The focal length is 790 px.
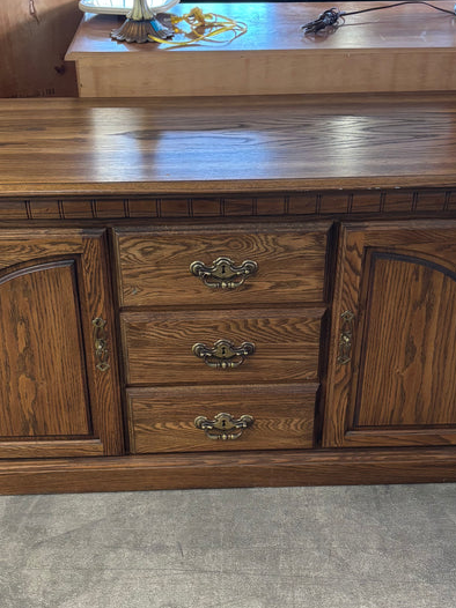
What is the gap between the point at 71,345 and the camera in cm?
158

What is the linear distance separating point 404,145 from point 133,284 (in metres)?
0.59

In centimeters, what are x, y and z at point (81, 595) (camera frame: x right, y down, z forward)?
(-29, 57, 156)

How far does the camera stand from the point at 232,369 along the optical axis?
64.7 inches

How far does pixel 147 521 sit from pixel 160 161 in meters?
0.78

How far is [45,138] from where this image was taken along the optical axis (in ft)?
5.09

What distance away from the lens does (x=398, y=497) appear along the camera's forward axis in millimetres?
1775

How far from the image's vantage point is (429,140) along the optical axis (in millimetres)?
1537

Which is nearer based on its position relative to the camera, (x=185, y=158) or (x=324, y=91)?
(x=185, y=158)

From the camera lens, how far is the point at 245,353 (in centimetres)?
162

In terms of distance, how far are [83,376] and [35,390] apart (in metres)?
0.11

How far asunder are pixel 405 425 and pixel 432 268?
0.40 meters

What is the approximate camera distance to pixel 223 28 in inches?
71.4

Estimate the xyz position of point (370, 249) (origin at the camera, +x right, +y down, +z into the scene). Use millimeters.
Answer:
(272, -105, 1499)

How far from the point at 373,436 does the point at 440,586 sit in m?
0.33

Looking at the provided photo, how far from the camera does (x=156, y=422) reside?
1.70 metres

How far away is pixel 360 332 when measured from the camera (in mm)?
1604

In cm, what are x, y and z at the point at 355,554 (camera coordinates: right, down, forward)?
(26, 51, 165)

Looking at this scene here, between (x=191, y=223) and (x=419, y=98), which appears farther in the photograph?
(x=419, y=98)

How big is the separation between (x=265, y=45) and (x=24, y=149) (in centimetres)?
59

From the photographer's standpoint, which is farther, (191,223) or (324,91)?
(324,91)
